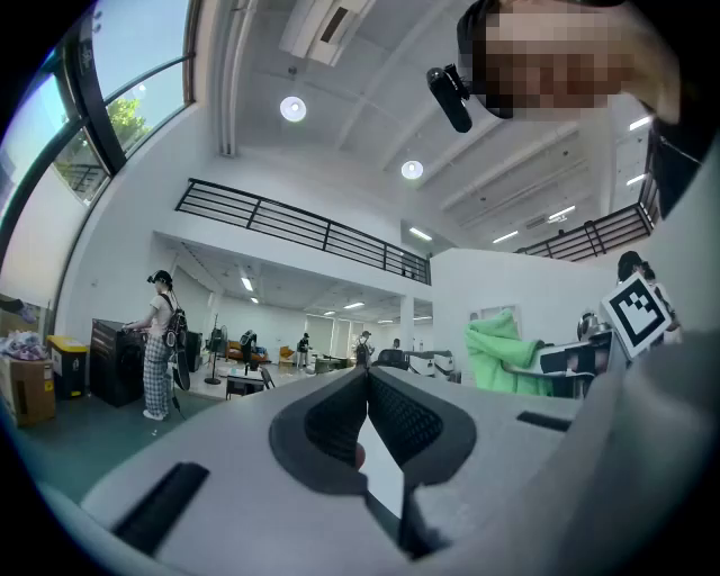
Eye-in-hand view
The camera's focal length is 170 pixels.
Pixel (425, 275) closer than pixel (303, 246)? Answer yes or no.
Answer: No.
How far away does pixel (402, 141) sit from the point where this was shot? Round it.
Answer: 351cm.
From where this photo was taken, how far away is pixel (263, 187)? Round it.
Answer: 300cm.
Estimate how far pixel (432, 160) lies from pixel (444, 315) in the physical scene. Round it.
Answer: 436cm.
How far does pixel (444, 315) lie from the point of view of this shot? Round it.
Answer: 379cm.
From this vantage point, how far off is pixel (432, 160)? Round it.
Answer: 406cm.
